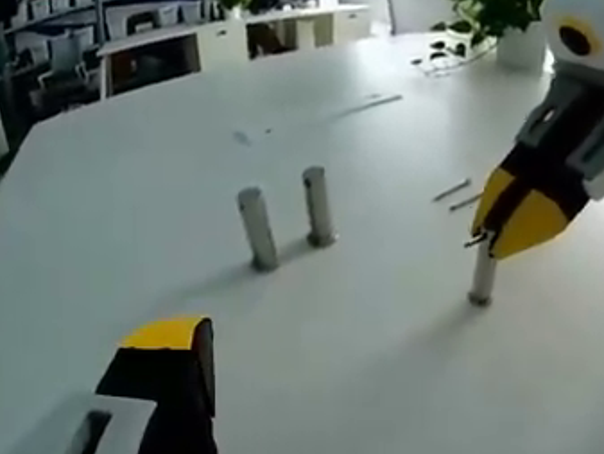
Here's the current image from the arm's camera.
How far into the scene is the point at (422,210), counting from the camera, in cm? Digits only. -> 34.5
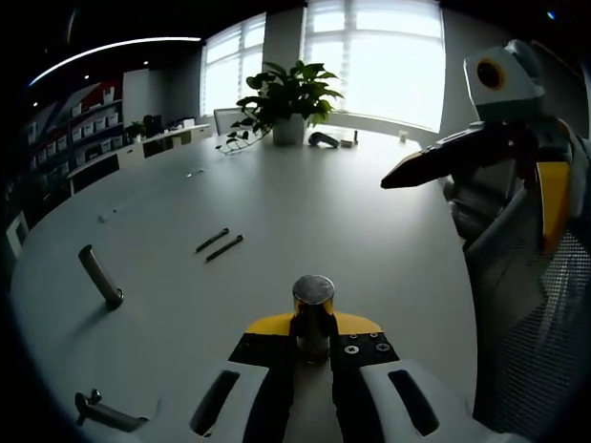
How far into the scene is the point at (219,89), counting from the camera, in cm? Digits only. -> 299.9
